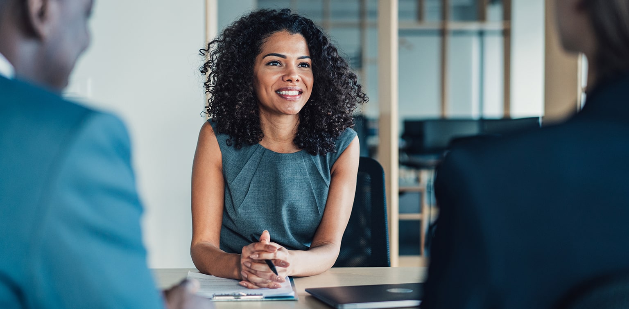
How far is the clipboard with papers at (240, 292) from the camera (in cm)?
114.8
